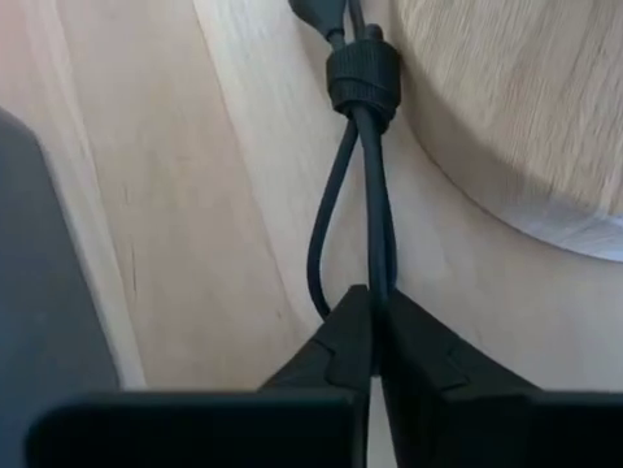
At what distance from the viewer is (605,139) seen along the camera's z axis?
78 mm

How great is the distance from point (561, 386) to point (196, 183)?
11.3 cm

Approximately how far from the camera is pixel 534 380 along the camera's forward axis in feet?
0.336

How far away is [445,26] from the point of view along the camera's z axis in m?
0.089

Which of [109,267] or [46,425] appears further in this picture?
[109,267]

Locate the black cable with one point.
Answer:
(377, 267)

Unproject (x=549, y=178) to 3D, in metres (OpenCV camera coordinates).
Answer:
(0.047, -0.011, 0.080)

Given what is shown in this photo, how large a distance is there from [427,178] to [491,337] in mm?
45

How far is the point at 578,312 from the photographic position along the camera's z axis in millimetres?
103

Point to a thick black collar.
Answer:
(364, 78)

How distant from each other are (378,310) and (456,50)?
0.190ft

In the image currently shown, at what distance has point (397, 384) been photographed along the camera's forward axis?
0.264ft

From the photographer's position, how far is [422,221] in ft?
0.373

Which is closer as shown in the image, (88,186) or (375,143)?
(375,143)

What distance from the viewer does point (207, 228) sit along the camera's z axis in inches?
4.91

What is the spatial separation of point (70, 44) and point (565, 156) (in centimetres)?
15.3

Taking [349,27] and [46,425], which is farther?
[349,27]

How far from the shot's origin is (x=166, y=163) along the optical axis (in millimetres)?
131

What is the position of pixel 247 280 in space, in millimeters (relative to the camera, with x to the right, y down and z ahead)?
(-18, 13, 120)
